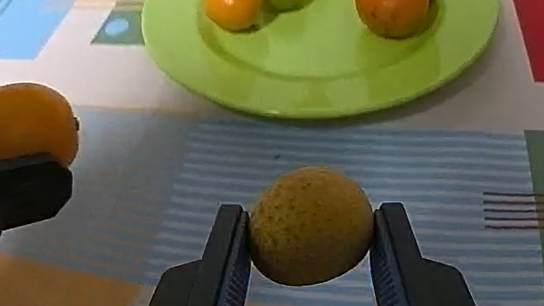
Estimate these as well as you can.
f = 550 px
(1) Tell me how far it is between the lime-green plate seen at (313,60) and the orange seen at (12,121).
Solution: Roughly 0.201 m.
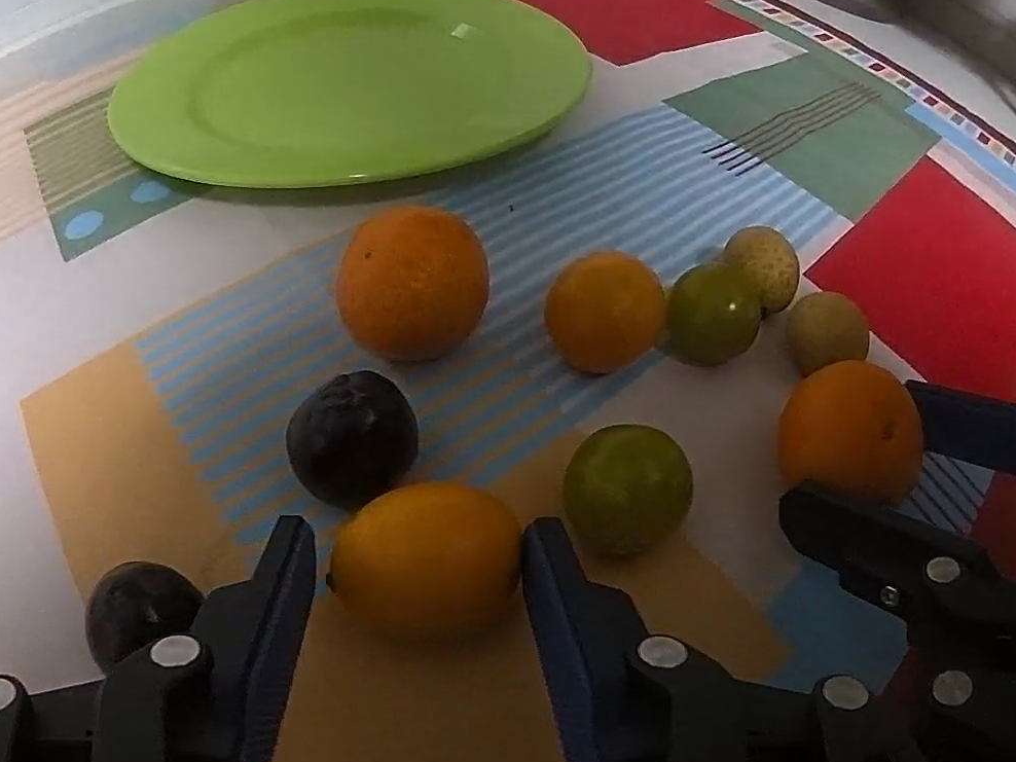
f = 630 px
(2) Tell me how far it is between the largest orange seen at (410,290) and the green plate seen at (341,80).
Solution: Roughly 0.172 m.
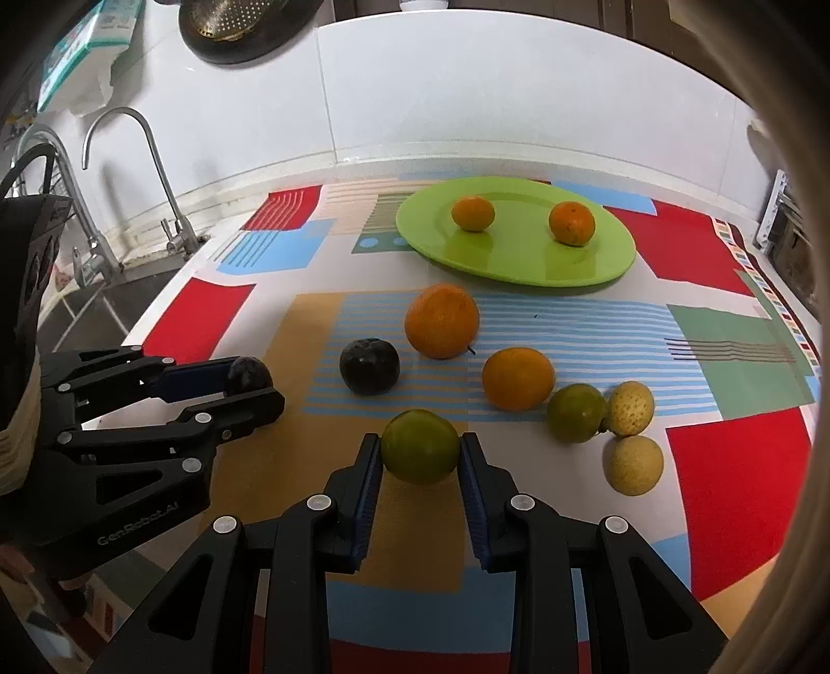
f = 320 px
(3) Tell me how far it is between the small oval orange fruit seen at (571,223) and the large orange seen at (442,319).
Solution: Roughly 0.162 m.
